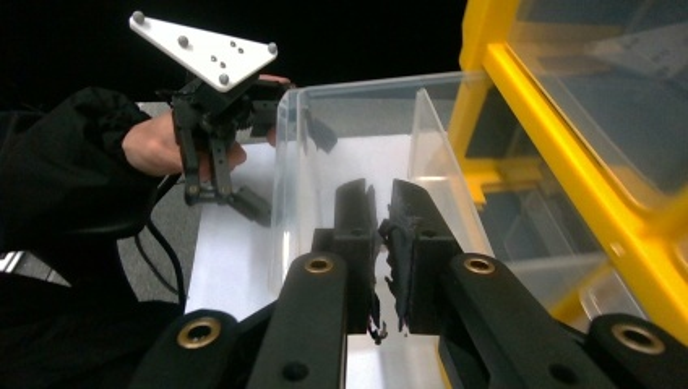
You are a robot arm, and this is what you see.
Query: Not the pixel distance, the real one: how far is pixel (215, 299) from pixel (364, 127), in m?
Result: 0.212
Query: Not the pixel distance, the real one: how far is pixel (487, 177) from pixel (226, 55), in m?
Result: 0.206
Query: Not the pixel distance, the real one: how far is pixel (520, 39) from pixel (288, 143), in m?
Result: 0.133
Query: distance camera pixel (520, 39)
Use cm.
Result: 18.3
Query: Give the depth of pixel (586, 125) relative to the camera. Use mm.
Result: 147
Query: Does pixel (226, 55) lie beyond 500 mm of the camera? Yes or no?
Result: no
